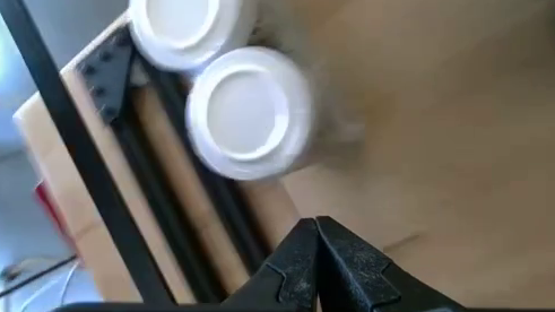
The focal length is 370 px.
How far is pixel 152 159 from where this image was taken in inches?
12.01

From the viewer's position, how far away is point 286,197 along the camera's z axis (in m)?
0.271

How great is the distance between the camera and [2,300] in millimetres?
1576

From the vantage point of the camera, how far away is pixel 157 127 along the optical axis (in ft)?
0.999

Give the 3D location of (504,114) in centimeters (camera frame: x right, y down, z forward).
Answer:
(11.8, -2.1, 19.1)

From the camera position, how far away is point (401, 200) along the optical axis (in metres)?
0.210

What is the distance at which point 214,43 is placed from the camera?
0.414 feet

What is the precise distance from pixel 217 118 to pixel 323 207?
0.120 m

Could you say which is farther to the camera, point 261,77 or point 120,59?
point 120,59

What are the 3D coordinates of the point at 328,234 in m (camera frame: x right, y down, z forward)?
(0.012, 0.019, 0.089)

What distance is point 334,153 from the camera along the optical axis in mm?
222

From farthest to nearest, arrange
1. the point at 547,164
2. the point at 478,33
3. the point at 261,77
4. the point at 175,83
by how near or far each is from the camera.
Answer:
the point at 175,83
the point at 547,164
the point at 478,33
the point at 261,77

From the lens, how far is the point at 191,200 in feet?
0.986

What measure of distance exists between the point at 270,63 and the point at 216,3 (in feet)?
0.093

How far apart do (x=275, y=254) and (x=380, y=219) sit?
153 mm

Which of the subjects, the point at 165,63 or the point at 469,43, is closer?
the point at 165,63

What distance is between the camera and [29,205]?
56.57 inches

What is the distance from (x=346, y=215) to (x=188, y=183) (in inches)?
5.50

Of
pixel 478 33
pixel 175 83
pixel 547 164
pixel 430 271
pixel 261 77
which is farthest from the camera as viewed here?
pixel 175 83

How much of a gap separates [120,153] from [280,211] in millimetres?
151

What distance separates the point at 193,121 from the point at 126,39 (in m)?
0.202

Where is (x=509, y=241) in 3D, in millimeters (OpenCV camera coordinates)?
(149, 55, 231)

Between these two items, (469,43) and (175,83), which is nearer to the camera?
(469,43)
